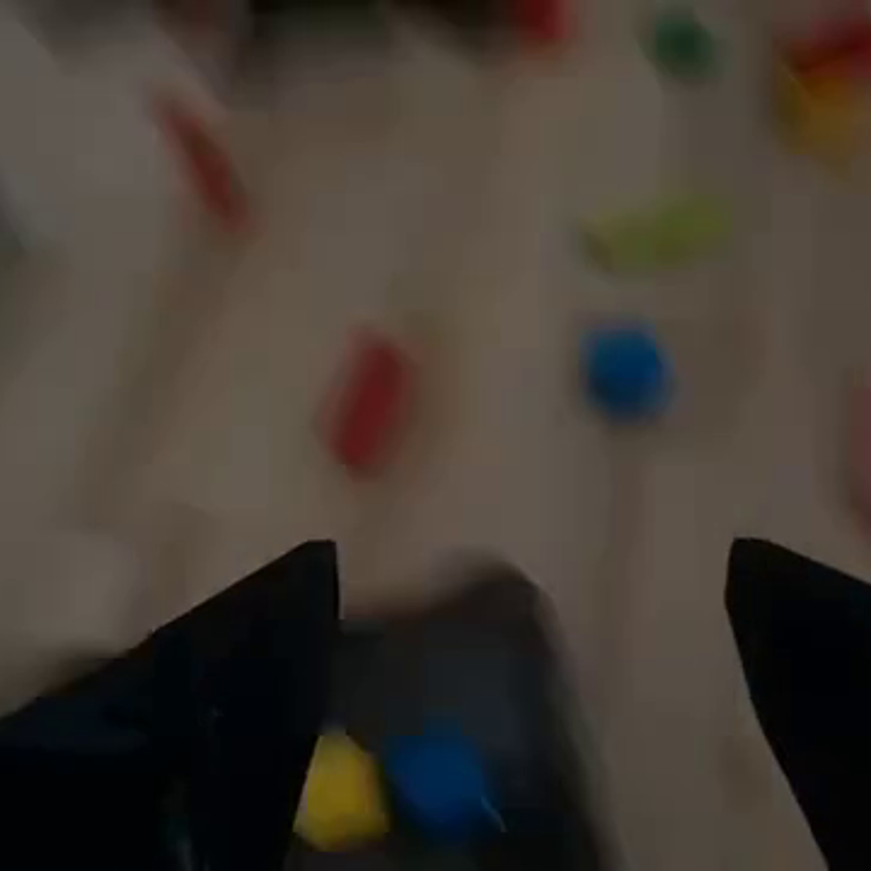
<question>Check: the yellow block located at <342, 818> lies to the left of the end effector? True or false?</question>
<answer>True.</answer>
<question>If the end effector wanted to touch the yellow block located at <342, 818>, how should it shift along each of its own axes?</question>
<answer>Left by 5.9cm, down by 18.5cm, forward by 13.8cm.</answer>
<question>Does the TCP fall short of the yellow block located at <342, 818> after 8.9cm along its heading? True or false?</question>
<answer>True.</answer>
